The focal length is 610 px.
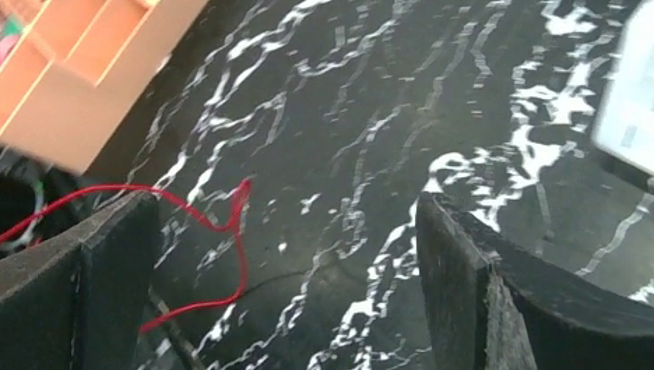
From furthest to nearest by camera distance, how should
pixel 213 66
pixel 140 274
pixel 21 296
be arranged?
1. pixel 213 66
2. pixel 140 274
3. pixel 21 296

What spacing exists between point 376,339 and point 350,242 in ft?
0.203

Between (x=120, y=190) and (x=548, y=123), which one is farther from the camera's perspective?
(x=120, y=190)

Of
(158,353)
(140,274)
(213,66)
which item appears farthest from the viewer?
(213,66)

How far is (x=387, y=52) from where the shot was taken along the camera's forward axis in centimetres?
41.8

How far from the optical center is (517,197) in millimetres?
343

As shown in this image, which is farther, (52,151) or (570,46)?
(52,151)

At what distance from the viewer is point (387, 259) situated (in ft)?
1.221

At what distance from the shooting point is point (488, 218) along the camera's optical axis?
34.8 cm

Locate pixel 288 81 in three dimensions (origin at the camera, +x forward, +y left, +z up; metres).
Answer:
(0.456, 0.029, 0.079)

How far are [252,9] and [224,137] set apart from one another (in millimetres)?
117

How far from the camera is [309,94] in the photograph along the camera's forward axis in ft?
1.448

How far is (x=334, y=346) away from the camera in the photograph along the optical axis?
373 mm

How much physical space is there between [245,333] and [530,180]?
0.206 meters

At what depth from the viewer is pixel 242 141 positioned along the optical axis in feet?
1.515

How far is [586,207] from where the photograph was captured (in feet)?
1.060

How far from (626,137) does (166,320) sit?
0.326m

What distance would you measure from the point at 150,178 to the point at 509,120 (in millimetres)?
294

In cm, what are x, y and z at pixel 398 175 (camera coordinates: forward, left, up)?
(38.5, -4.5, 0.7)

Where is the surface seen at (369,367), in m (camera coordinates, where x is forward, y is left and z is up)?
(0.358, -0.024, -0.104)

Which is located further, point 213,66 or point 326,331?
point 213,66

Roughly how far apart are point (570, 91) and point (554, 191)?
0.060 meters

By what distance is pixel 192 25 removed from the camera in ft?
1.756
